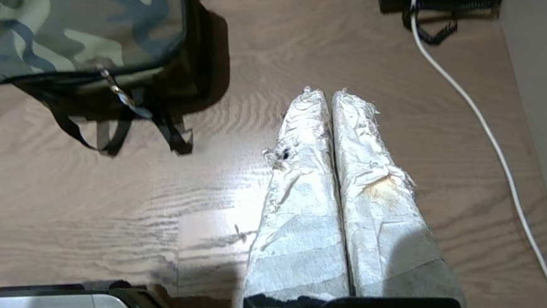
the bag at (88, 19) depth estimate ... 62.6 centimeters
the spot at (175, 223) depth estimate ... 69.9 centimeters
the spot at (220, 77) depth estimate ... 76.0 centimeters
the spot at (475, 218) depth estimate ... 63.2 centimeters
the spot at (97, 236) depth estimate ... 71.2 centimeters
